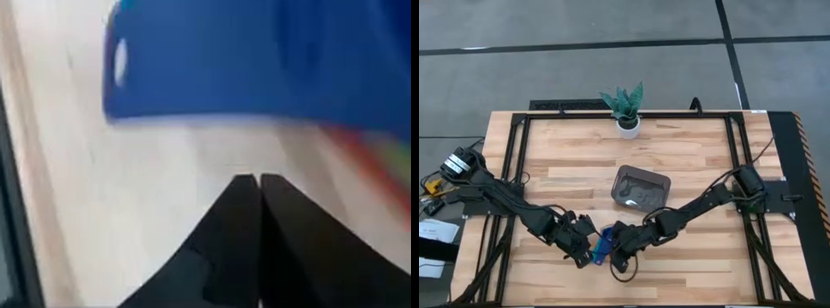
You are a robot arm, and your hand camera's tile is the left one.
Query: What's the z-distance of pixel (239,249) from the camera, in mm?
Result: 75
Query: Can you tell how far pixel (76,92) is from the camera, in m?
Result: 0.233
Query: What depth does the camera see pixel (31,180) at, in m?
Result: 0.250
